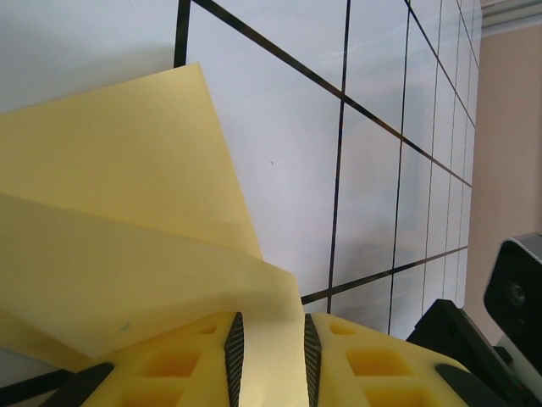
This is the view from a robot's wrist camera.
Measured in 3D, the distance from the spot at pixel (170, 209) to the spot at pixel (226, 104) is 0.041 m.
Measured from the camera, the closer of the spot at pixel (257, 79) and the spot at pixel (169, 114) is the spot at pixel (169, 114).
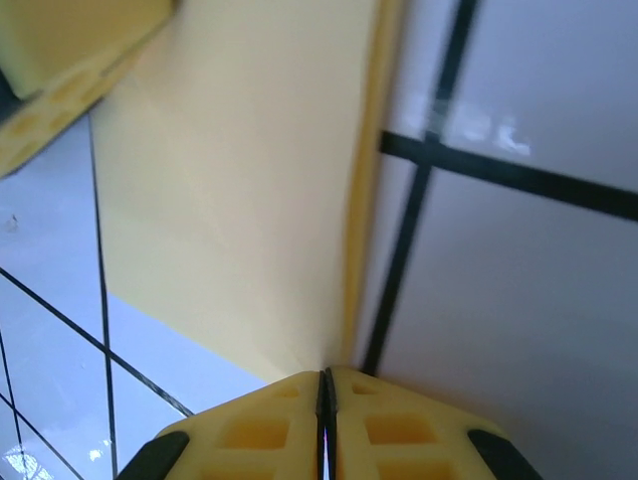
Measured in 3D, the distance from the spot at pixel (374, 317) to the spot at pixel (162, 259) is 0.068 m.
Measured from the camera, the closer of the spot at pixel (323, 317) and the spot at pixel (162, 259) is the spot at pixel (323, 317).
